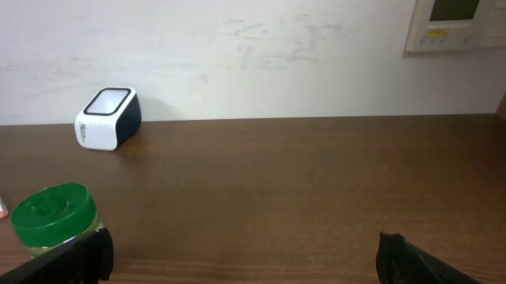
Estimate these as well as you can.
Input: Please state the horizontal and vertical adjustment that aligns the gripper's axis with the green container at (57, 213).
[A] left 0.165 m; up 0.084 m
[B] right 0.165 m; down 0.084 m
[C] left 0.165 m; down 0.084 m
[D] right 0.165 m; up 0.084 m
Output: [C]
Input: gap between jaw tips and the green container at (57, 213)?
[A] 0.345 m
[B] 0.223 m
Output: [B]
